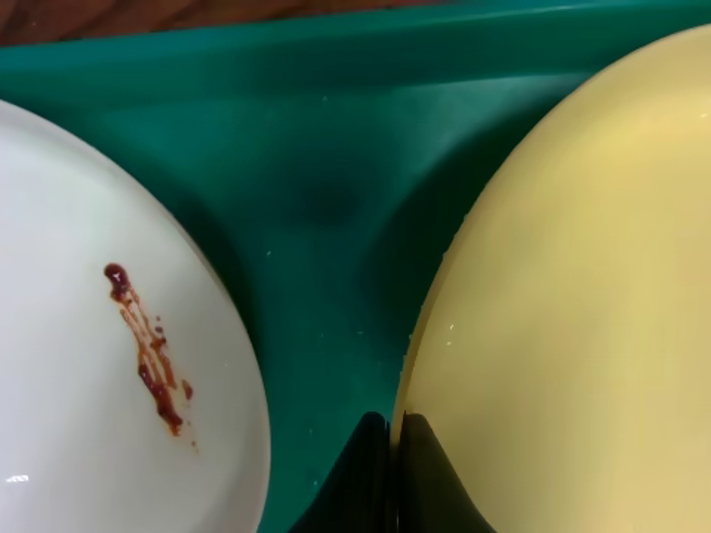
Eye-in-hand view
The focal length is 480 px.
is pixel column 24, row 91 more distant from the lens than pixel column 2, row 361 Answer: No.
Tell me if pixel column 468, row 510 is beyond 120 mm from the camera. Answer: No.
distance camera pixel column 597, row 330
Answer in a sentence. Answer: Pixel column 597, row 330 has a depth from the camera of 110 mm.
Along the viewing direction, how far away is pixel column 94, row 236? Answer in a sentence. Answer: In this image, the depth of pixel column 94, row 236 is roughly 148 mm.
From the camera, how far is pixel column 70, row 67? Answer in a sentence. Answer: The z-distance from the camera to pixel column 70, row 67 is 131 mm.
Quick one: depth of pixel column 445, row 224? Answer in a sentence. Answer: Looking through the camera, pixel column 445, row 224 is about 143 mm away.
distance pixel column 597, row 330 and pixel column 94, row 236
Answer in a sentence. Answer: The 3D distance between pixel column 597, row 330 and pixel column 94, row 236 comes to 142 mm.
